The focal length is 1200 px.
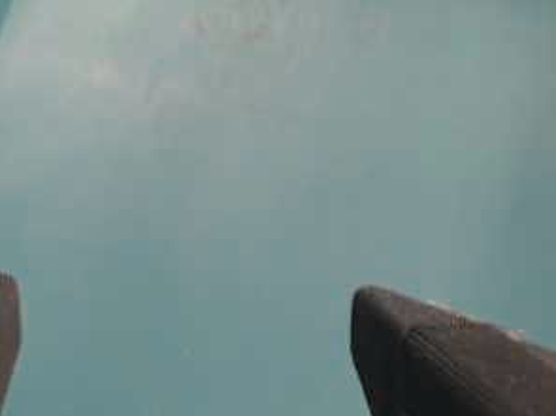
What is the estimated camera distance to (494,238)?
0.294 m

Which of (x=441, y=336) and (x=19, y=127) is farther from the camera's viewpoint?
(x=19, y=127)

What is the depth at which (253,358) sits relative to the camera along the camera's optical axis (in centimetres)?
26.9

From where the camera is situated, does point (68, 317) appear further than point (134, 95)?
No

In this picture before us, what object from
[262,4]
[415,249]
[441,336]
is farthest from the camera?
[262,4]

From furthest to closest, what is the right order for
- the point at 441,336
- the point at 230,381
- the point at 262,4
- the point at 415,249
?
1. the point at 262,4
2. the point at 415,249
3. the point at 230,381
4. the point at 441,336

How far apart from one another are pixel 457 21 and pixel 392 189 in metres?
0.058

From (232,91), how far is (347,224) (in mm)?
47

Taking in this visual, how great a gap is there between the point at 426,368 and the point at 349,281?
0.508ft

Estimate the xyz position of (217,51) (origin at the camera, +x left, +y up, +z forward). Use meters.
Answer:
(0.016, 0.040, 0.313)

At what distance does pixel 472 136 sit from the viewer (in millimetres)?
310

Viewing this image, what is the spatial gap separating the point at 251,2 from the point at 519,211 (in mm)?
89

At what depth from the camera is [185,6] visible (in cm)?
31.9

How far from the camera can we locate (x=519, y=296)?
28.7 cm

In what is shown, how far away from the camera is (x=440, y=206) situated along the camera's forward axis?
0.974 feet

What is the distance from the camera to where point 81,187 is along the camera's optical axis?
28.6 centimetres

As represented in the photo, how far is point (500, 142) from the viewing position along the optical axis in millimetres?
310

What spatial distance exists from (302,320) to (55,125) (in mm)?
79

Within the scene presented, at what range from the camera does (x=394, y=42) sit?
32.2 centimetres

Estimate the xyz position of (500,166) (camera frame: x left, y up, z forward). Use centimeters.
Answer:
(-5.5, 1.0, 30.6)

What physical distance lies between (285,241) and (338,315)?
0.022m

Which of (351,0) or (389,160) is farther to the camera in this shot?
(351,0)

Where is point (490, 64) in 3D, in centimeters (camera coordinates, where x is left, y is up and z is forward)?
(-5.5, 3.7, 32.3)
